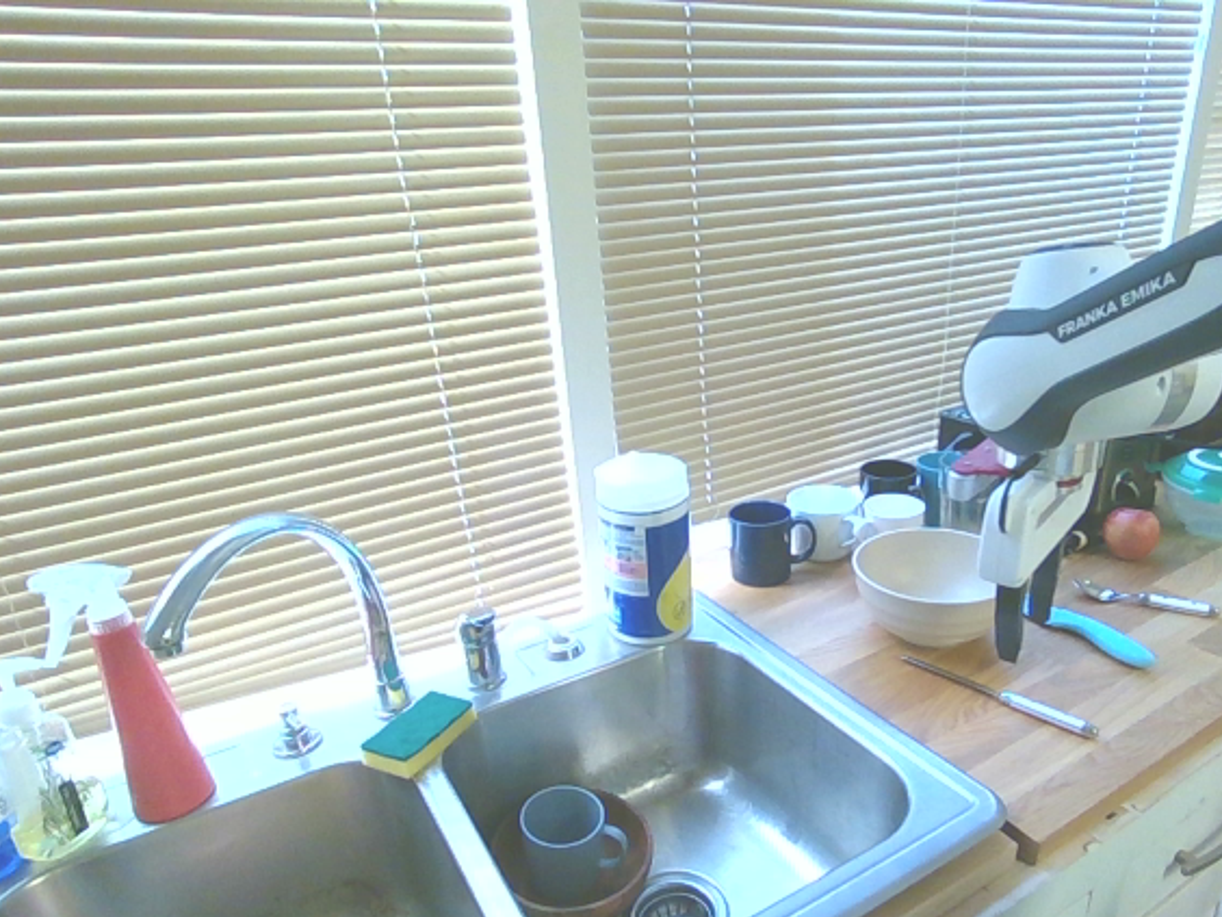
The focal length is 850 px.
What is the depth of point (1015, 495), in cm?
66.4
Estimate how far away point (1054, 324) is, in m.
0.52
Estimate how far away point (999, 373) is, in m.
0.56
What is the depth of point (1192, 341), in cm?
44.6
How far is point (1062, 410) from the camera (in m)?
0.54
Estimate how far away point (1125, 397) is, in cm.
55.7
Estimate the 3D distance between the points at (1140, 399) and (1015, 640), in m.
0.26
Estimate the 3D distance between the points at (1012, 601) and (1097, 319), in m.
0.30
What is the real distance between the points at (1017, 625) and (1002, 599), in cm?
2.7
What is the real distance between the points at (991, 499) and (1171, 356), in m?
0.23
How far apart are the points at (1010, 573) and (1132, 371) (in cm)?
22.7
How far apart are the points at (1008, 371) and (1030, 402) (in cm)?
2.5
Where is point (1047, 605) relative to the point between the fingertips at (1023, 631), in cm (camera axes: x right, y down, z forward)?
3.0, -2.2, 1.9
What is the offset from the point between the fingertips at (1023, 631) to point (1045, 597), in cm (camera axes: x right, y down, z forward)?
2.8, -3.1, 1.7
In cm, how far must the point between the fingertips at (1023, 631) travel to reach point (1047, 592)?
4.7
